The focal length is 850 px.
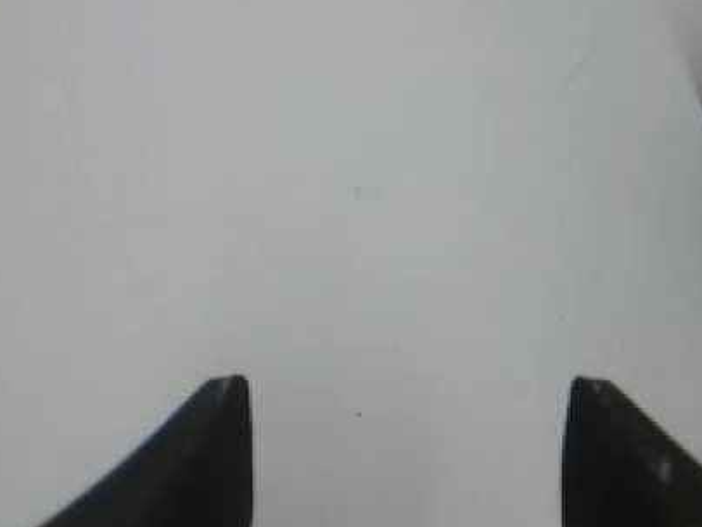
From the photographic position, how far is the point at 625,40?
1.557 feet

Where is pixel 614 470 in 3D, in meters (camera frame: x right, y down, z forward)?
(0.030, 0.023, 0.096)

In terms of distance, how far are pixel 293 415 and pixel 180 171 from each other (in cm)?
15.4

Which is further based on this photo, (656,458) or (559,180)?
(559,180)

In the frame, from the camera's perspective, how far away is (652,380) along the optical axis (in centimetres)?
33.1

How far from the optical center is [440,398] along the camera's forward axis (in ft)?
1.095

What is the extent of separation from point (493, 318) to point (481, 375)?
0.094 ft

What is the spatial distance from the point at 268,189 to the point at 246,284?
59 millimetres

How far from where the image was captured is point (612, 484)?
9.7 centimetres

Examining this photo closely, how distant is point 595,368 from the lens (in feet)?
1.104

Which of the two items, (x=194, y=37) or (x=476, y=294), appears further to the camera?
(x=194, y=37)

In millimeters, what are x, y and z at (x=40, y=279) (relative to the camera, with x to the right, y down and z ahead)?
(-138, 7, 389)

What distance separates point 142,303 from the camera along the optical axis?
375 mm

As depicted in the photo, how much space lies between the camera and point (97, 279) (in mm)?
386

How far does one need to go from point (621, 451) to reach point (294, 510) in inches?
9.05

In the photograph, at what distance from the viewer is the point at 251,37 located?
0.500m

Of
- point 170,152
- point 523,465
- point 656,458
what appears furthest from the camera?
point 170,152

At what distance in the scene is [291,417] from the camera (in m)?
0.334

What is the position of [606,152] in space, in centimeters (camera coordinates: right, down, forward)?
(12.8, -5.5, 41.7)

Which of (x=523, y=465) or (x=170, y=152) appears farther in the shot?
(x=170, y=152)

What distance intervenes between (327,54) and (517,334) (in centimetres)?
21.8

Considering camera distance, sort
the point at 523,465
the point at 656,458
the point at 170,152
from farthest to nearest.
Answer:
1. the point at 170,152
2. the point at 523,465
3. the point at 656,458
